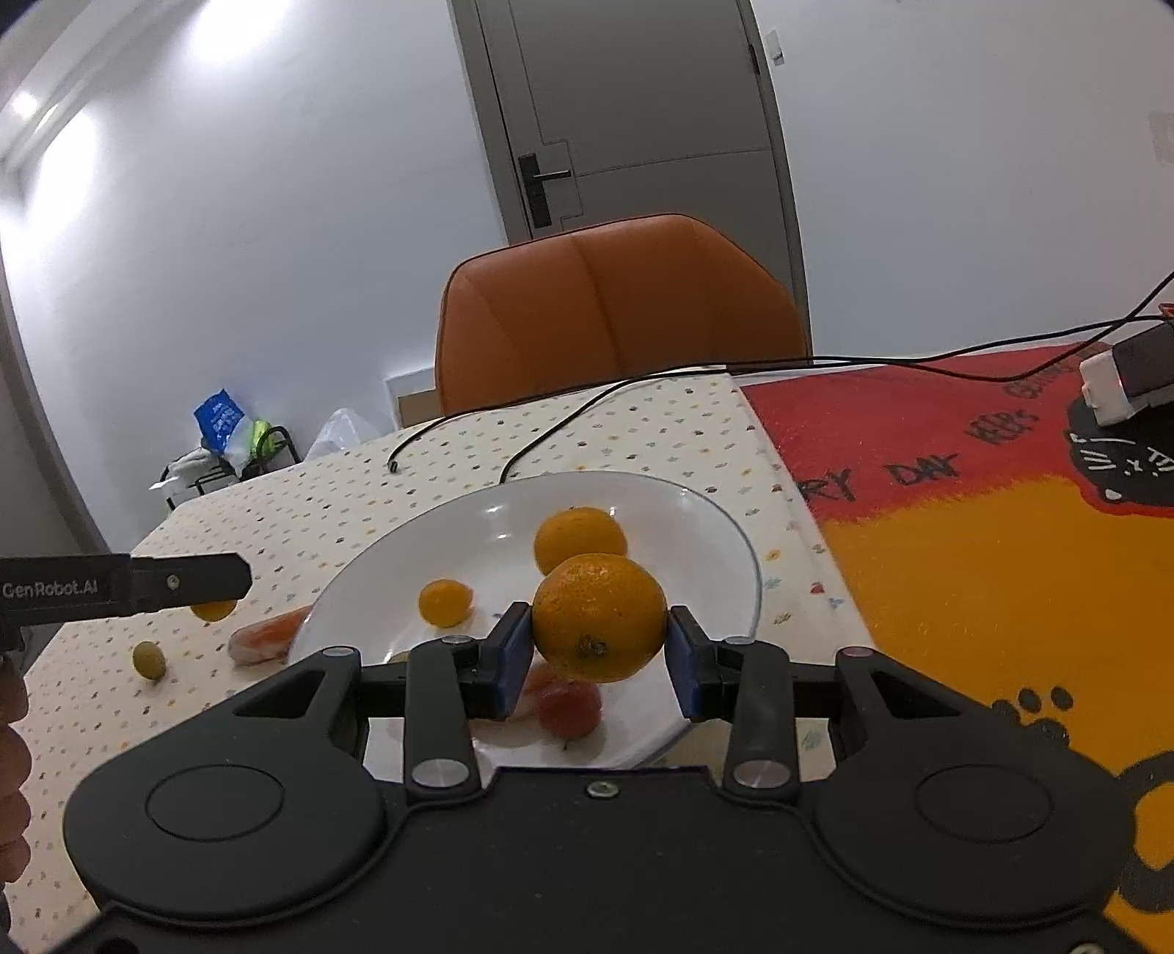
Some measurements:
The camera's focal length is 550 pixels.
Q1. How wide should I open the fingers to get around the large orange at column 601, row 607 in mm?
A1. Around 32 millimetres

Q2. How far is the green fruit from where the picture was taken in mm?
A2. Around 262 millimetres

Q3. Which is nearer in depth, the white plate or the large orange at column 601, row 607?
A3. The large orange

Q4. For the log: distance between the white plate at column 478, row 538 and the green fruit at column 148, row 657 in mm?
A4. Around 256 millimetres

